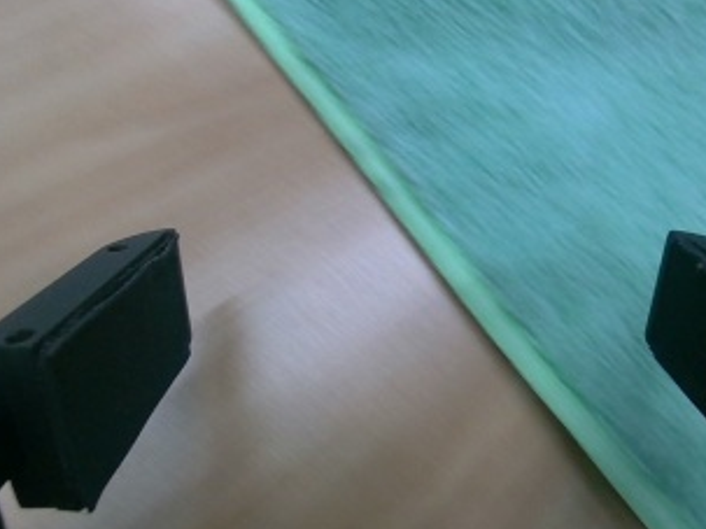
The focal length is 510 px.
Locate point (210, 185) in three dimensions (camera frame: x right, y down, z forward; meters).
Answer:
(-0.034, -0.019, 0.124)

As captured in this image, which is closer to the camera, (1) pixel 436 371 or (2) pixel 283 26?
(1) pixel 436 371

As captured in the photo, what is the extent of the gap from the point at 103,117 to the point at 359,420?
0.098m

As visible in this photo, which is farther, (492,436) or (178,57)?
(178,57)

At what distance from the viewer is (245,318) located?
0.114 meters

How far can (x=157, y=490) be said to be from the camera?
0.335 feet

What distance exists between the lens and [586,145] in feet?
0.420

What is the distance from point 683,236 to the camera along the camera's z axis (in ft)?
0.262

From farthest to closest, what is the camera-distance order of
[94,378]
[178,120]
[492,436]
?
[178,120] → [492,436] → [94,378]

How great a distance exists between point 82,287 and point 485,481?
0.269ft

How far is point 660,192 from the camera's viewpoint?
0.123 meters

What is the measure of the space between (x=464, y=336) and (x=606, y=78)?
0.085 metres

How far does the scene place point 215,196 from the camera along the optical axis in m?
0.123

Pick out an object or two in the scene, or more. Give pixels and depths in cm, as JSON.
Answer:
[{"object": "cloth", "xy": [637, 154], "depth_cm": 12.7}]

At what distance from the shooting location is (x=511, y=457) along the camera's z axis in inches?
4.06

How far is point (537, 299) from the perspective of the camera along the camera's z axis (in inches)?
4.50

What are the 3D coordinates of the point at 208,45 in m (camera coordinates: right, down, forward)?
(-0.039, -0.060, 0.138)
